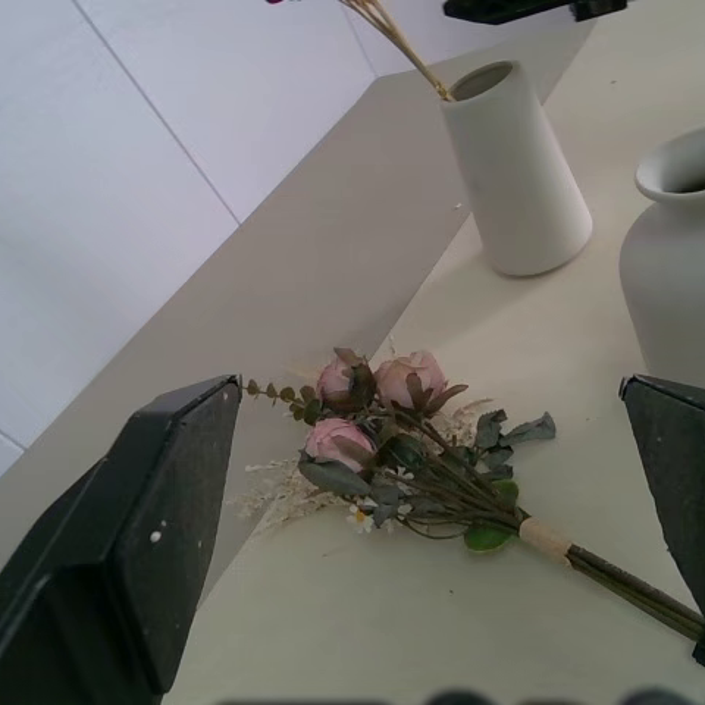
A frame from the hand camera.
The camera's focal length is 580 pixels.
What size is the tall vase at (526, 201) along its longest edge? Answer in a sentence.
A ruler laid along the tall vase at (526, 201) would read about 14.4 centimeters.
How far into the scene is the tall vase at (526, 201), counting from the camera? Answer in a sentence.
The tall vase at (526, 201) is at a depth of 38.4 centimeters.
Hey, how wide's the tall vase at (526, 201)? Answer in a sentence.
The tall vase at (526, 201) measures 6.6 centimeters across.
